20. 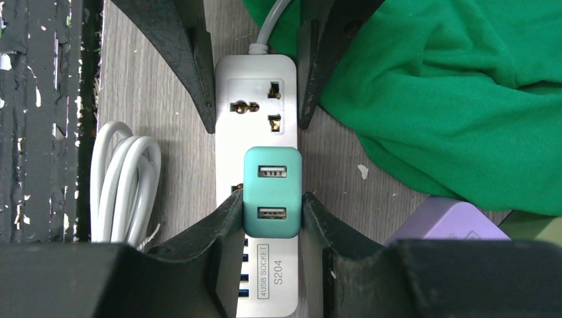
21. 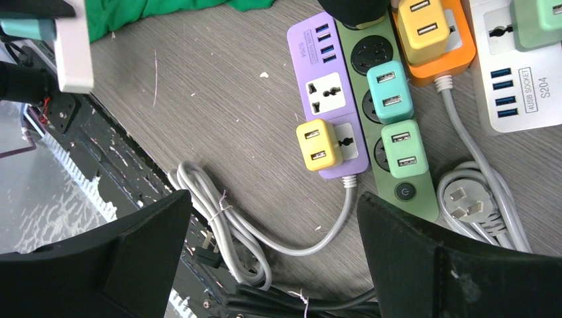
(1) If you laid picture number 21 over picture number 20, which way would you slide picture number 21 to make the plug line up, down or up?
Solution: down
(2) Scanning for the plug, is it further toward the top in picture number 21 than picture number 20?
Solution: yes
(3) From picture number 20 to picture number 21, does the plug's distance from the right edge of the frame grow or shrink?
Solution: shrink
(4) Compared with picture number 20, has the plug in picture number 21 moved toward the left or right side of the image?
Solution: right
